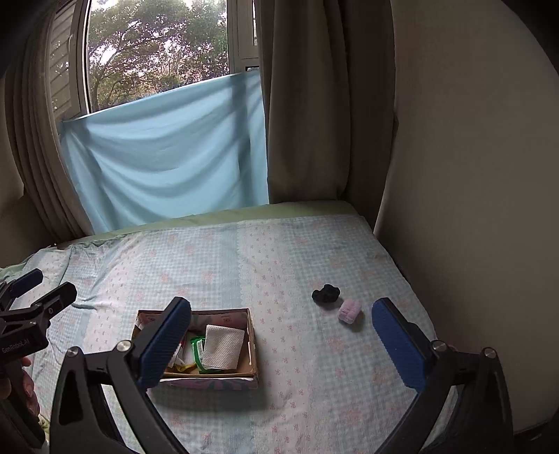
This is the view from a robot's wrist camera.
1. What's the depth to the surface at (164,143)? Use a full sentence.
From where the picture was taken, the surface at (164,143) is about 90.1 centimeters away.
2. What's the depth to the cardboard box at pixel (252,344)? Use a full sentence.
From where the picture was taken, the cardboard box at pixel (252,344) is about 42.8 centimeters away.
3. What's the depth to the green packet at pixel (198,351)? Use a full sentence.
From where the picture was taken, the green packet at pixel (198,351) is about 44.0 centimeters away.
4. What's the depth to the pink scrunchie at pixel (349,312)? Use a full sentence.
From where the picture was taken, the pink scrunchie at pixel (349,312) is about 51.8 centimeters away.
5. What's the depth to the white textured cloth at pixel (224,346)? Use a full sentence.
From where the picture was taken, the white textured cloth at pixel (224,346) is about 45.5 centimeters away.
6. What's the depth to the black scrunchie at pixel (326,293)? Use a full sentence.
From where the picture was taken, the black scrunchie at pixel (326,293) is about 57.5 centimeters away.
